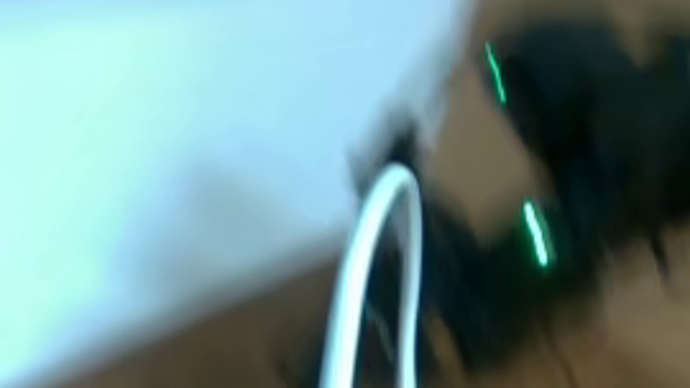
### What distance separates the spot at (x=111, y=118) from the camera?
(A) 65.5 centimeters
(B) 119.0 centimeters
A

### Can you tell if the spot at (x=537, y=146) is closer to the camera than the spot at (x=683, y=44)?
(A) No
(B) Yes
A

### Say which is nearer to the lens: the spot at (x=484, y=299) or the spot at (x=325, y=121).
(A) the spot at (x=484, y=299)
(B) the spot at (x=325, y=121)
A

